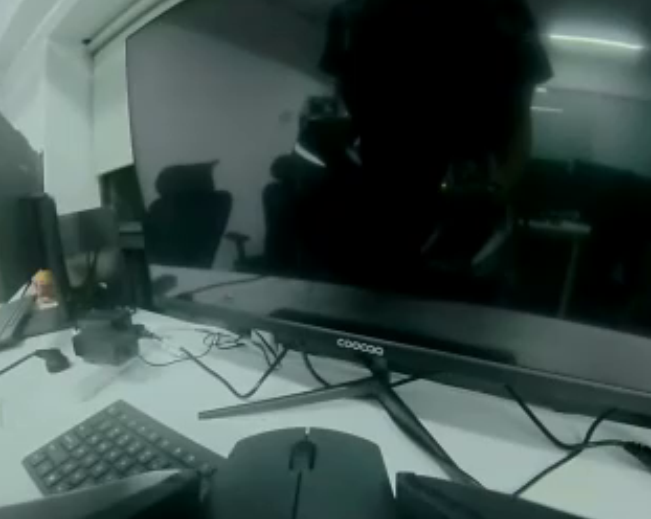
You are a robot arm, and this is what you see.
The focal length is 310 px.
what's the gap in depth from the wide monitor at column 463, row 137 to the spot at column 47, row 423 Depth difference is 54 mm.
Compute the depth of the spot at column 204, row 348 in camera coordinates. 488 mm, roughly.
How far off is the spot at column 229, row 49 from whoever took this picture? About 275 mm.
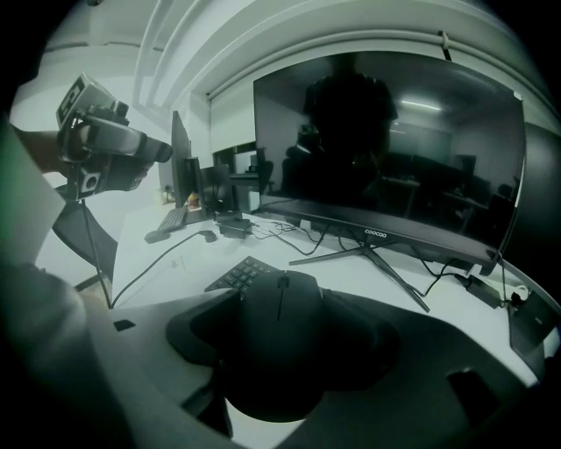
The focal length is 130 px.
what's the gap in depth from the wide monitor at column 386, row 159 to the keyboard at column 235, row 274 Depth difference is 85 mm.
Compute the depth of the spot at column 288, row 140 in camera coordinates. 262 mm, roughly.
How far off is the spot at column 352, row 211 from whoever took this picture? About 248 mm.
